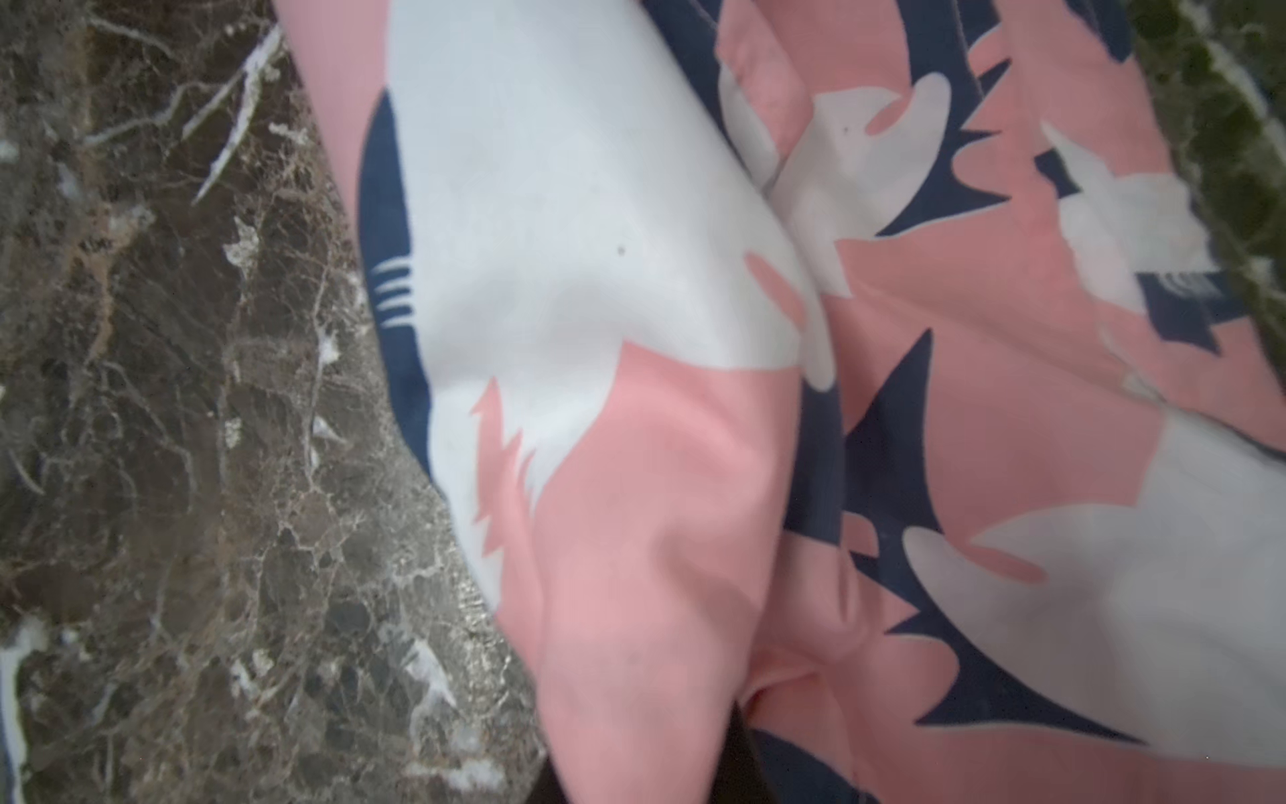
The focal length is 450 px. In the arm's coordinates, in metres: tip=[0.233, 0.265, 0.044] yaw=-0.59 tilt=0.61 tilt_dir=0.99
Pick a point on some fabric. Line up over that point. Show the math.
Fabric: pixel (895, 327)
Spot straight below the gripper: (642, 616)
Error right in the picture ≈ 0.070 m
Error up in the picture ≈ 0.075 m
Picture right, in the arm's axes = (cos(yaw), sin(yaw)) = (cos(-0.59), sin(-0.59)) = (0.831, -0.556)
Picture up, in the arm's axes = (-sin(yaw), cos(yaw)) = (0.556, 0.831)
Move = error right × picture right + error up × picture up = 0.070 × (0.831, -0.556) + 0.075 × (0.556, 0.831) = (0.100, 0.023) m
New position = tip + move = (0.233, 0.265) + (0.100, 0.023) = (0.333, 0.288) m
Length of the move = √(0.100² + 0.023²) = 0.103 m
Lined up before moving (within 0.02 m)? 0.103 ≥ 0.02, so no
